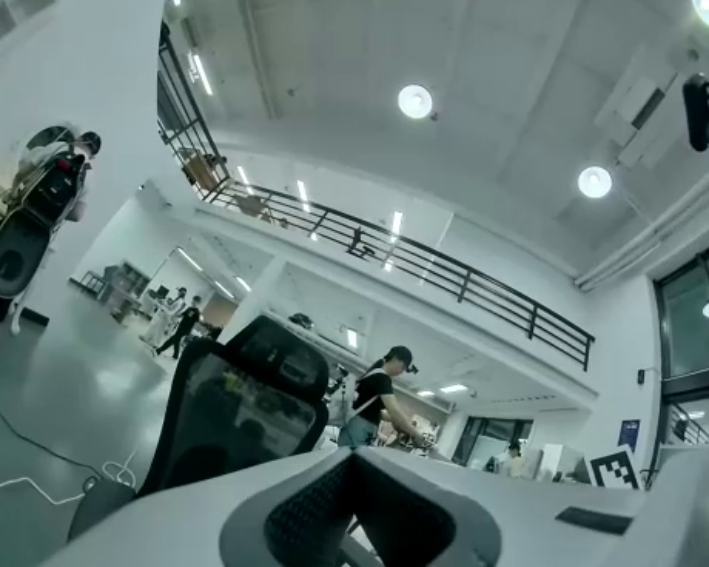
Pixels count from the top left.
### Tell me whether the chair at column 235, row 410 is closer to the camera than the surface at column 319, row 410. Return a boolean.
true

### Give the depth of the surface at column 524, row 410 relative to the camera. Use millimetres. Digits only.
3743

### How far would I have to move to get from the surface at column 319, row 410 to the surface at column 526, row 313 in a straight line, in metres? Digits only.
3.868

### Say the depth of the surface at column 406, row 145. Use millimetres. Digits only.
4755

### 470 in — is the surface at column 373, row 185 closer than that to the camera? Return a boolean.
true

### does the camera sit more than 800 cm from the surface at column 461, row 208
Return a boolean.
false

